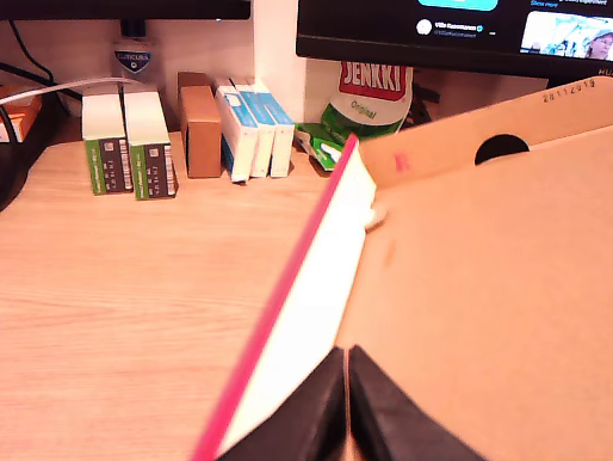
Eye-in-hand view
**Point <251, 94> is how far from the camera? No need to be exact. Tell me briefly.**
The z-distance from the camera to point <251, 94> is 0.55 metres.

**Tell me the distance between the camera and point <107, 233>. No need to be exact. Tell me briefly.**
The camera's distance to point <107, 233> comes out to 0.41 metres.

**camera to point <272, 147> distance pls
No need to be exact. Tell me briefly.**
The range from the camera to point <272, 147> is 0.50 metres.

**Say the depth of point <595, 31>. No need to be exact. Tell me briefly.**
The camera's distance to point <595, 31> comes out to 0.45 metres.

